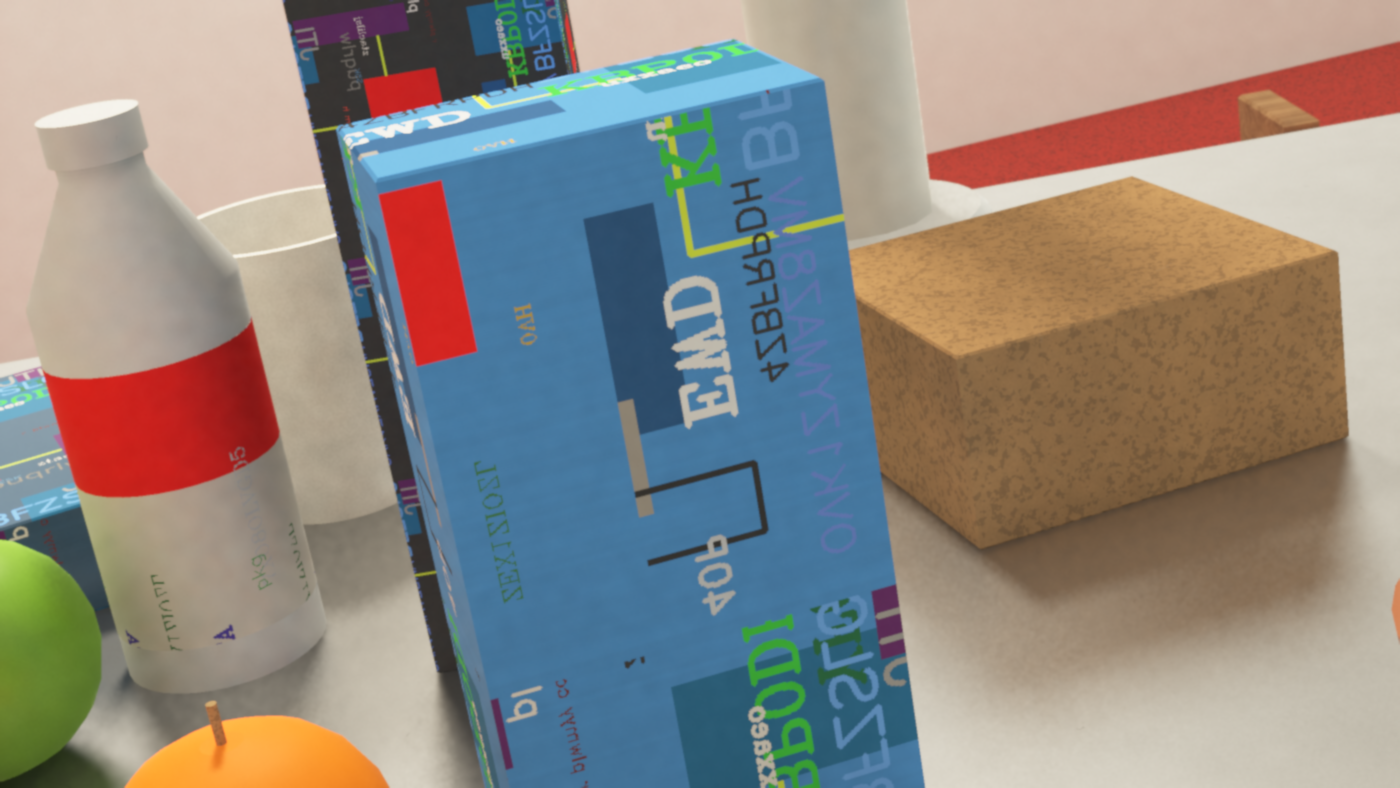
[request] From this vantage point, how far off is the spot at pixel (522, 764)? Write numbers in words.
[reply] Fifty centimetres
[request] The box at (1094, 354) is how far from the camera? Write numbers in words.
[reply] Sixty-five centimetres
[request] Is the spot at pixel (705, 702) in excess of 69 centimetres from the lens?
[reply] No
[request] Estimate the distance between the camera and the bottle at (166, 418). Write numbers in words.
[reply] Sixty-two centimetres
[request] Estimate the true distance between the spot at pixel (260, 405) and the box at (1094, 354). Write numbers in words.
[reply] Twenty-six centimetres
[request] Quick one: depth of the spot at pixel (608, 261)? Write numbers in words.
[reply] Forty-seven centimetres
